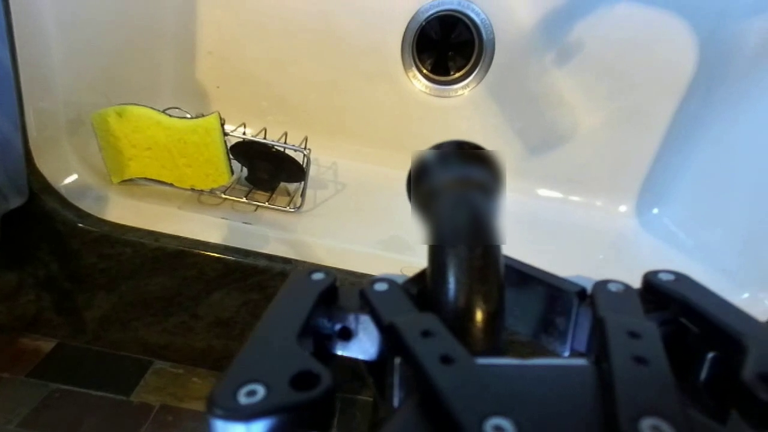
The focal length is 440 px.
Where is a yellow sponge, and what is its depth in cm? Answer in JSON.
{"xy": [164, 147], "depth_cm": 42.0}
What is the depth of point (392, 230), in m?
0.490
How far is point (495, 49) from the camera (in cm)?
53.6
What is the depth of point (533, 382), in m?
0.088
